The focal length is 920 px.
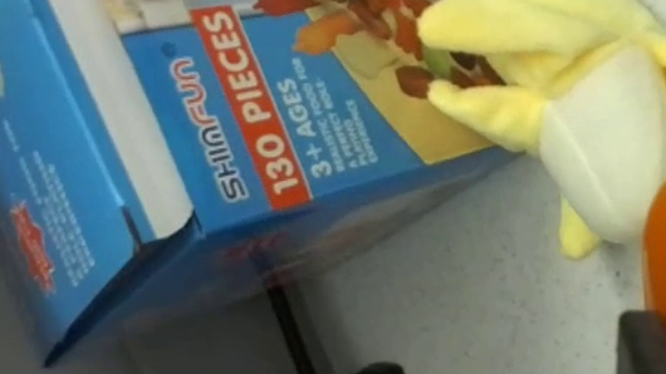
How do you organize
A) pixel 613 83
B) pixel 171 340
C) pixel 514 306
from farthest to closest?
pixel 171 340, pixel 514 306, pixel 613 83

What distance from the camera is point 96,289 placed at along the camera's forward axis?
0.326m

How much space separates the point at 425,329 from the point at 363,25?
0.208m

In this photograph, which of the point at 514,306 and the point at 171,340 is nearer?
the point at 514,306

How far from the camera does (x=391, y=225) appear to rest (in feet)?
1.451

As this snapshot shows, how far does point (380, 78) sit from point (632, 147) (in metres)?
0.096

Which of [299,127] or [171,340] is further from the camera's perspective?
[171,340]

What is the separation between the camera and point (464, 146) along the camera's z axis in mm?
345

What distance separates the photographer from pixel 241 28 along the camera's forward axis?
0.314 metres

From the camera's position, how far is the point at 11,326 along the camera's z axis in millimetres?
529

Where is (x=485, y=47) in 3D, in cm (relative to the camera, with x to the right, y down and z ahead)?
(4.9, -4.5, 29.6)

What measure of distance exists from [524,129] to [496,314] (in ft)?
0.492

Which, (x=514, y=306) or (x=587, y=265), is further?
(x=514, y=306)

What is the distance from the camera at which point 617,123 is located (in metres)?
0.289

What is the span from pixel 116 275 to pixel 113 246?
1.4 centimetres

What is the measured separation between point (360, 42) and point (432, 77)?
0.031 metres

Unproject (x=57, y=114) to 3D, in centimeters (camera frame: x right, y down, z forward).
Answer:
(-8.2, -2.1, 30.2)

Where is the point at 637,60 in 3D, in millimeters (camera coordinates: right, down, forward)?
(98, -41, 291)

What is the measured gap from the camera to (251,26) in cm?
31.6

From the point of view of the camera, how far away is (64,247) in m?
0.337

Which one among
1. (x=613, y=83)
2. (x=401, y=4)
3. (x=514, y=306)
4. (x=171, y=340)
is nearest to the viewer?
(x=613, y=83)

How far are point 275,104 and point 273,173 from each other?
0.078 feet

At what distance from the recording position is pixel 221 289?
0.421 meters
